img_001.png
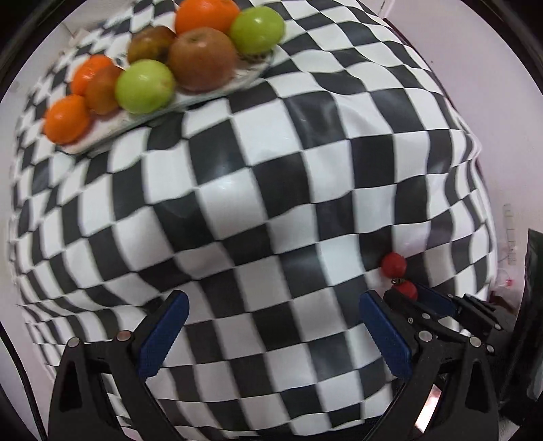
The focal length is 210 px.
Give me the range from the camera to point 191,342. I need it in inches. ~6.9 in
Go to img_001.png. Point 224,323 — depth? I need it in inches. ~7.0 in
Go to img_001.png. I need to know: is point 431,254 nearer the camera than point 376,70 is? Nope
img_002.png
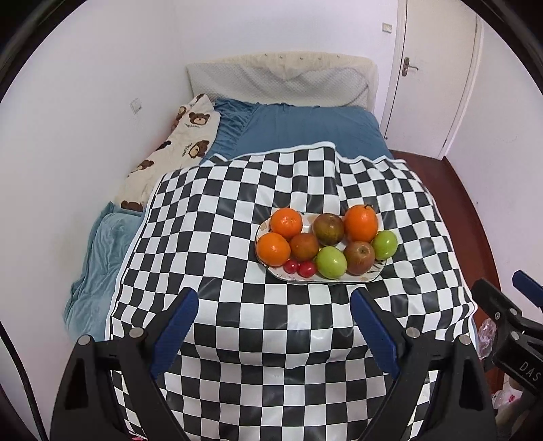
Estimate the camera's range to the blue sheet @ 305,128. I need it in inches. ~47.2 in
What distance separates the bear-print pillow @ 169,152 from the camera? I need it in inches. ~42.0 in
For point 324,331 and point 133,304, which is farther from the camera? Point 133,304
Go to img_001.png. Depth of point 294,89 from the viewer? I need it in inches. ~5.3 in
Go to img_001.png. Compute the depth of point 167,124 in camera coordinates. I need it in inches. ~5.7 in
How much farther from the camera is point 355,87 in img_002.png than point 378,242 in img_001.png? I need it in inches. 42.3 in
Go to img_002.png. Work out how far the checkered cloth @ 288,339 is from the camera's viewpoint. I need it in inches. ~11.7 in
